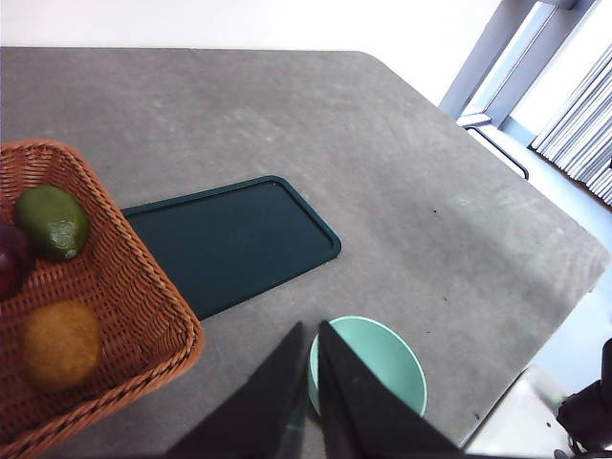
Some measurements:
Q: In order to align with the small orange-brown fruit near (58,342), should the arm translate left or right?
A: Left.
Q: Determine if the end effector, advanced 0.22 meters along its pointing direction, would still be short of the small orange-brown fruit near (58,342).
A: No.
